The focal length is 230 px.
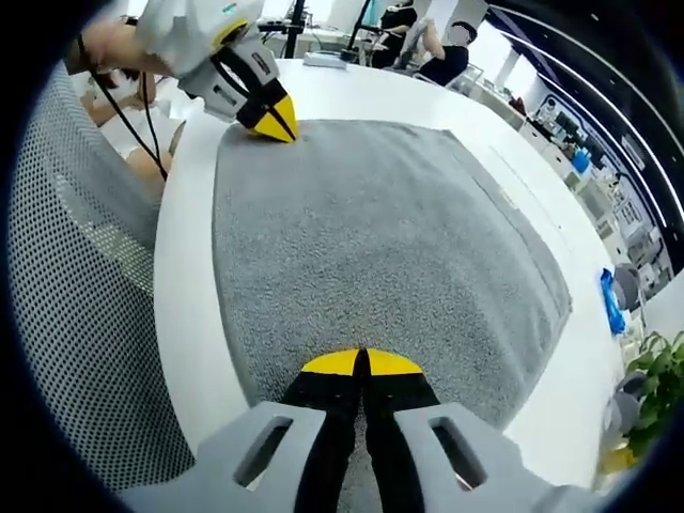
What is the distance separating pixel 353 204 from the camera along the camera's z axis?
177 mm

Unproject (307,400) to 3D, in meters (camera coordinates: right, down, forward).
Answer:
(-0.016, 0.052, 0.064)

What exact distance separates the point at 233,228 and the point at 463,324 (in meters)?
0.176

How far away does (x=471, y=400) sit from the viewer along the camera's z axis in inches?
4.41

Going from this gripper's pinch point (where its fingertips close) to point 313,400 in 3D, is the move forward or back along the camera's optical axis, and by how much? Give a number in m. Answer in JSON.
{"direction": "back", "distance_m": 0.064}

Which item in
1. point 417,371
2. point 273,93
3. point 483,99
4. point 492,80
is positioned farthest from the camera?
point 492,80

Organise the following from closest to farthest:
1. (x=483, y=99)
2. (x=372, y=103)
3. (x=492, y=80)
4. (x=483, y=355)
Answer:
(x=483, y=355) → (x=372, y=103) → (x=483, y=99) → (x=492, y=80)

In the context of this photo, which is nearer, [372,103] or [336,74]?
[372,103]

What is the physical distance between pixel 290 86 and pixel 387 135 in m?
0.213

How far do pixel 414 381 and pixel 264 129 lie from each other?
0.220 m

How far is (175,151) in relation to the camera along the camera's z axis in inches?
6.66

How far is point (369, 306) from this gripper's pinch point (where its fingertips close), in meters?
0.021

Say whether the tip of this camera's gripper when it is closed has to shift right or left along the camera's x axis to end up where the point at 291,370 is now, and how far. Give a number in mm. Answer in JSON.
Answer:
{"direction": "left", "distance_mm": 45}

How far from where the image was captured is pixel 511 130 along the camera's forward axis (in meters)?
0.686

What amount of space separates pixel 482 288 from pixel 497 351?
0.055m

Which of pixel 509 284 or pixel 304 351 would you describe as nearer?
pixel 304 351

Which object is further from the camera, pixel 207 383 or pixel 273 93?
pixel 273 93

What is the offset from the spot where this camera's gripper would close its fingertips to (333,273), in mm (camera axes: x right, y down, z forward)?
(-24, -40, 14)

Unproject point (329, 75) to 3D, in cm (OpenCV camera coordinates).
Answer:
(-5.5, -38.4, 39.2)

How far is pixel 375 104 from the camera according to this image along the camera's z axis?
331 millimetres

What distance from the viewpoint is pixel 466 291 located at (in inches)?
6.24

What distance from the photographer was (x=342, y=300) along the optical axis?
13.3 centimetres

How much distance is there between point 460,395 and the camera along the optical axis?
113 millimetres

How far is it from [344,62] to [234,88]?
18.28 inches

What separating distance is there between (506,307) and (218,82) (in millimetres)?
310

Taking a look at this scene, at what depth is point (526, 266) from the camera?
0.658 ft

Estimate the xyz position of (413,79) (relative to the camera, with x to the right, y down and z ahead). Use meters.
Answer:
(0.202, -0.584, 0.603)
